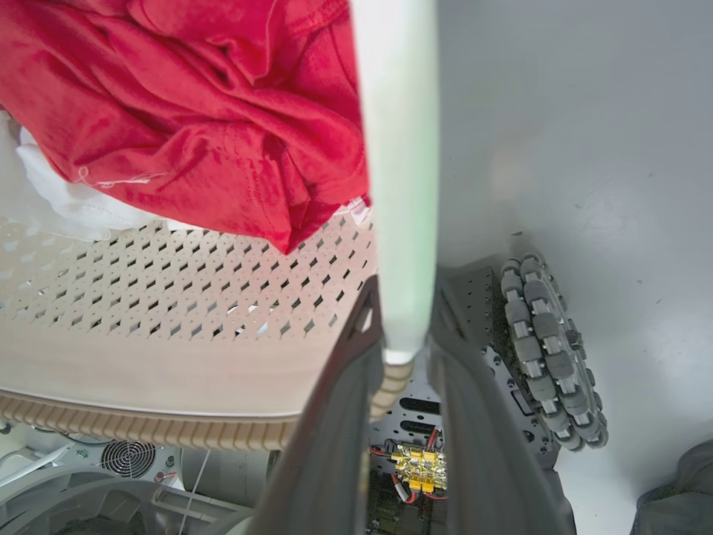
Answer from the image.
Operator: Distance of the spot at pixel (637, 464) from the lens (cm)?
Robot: Estimated at 56.1 cm.
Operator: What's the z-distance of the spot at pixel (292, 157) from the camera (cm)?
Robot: 18.8 cm from the camera.
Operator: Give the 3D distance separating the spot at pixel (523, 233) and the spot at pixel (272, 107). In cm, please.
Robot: Roughly 35.4 cm.
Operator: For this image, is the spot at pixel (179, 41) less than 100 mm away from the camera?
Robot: No
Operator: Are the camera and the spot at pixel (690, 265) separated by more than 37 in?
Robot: No
